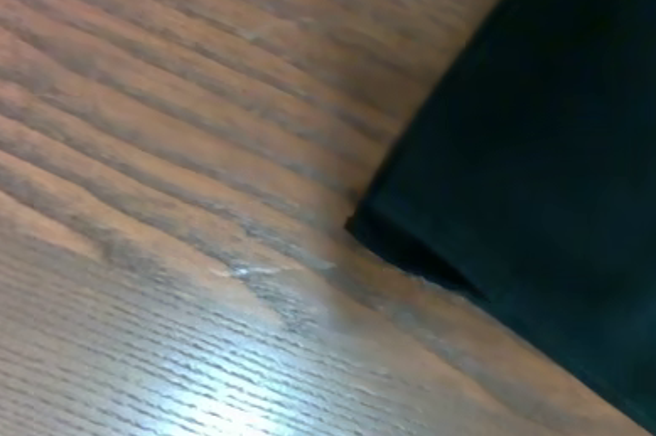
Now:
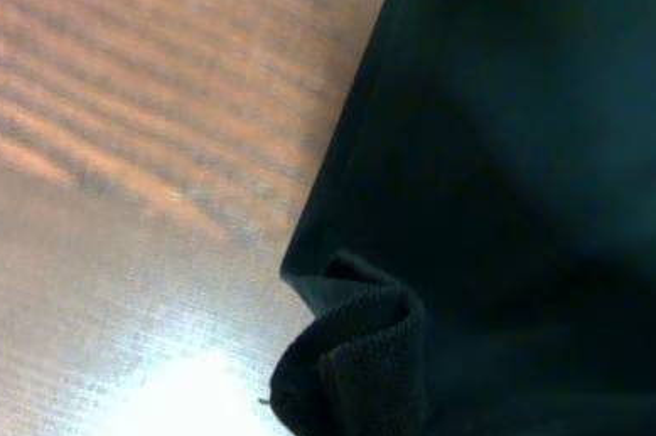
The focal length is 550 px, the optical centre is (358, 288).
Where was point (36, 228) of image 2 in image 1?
[56, 310]
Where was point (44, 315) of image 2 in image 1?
[67, 412]
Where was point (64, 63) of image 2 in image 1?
[88, 113]
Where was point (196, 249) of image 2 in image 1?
[245, 338]
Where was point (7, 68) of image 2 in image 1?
[21, 120]
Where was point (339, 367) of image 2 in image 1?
moved
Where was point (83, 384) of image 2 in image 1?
out of view
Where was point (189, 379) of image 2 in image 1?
out of view
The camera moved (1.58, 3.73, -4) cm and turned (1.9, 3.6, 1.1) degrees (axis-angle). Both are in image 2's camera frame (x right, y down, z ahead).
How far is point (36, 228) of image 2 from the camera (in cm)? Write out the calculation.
Same point in image 1: (56, 310)
Lens distortion: small
With the camera's turn undone = (56, 310) rotated by (-1.9, -3.6, -1.1) degrees = (9, 336)
Shift in y = 336 - 228 = 108 px
Pixels from centre = 336 - 288 = 48 px
Depth = (focal length * move down - pixels from centre * move ahead) / shift = (550 * 3.73 - 48 * (-4)) / 108 = (2051.5 - (-192)) / 108 = 2243.5 / 108 = 20.8 cm
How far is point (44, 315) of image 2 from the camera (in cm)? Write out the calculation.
Same point in image 1: (67, 412)
Lens distortion: small
With the camera's turn undone = (67, 412) rotated by (-1.9, -3.6, -1.1) degrees = (21, 442)
Shift in y = 442 - 315 = 127 px
Pixels from centre = 442 - 288 = 154 px
Depth = (focal length * move down - pixels from centre * move ahead) / shift = (550 * 3.73 - 154 * (-4)) / 127 = (2051.5 - (-616)) / 127 = 2667.5 / 127 = 21.0 cm
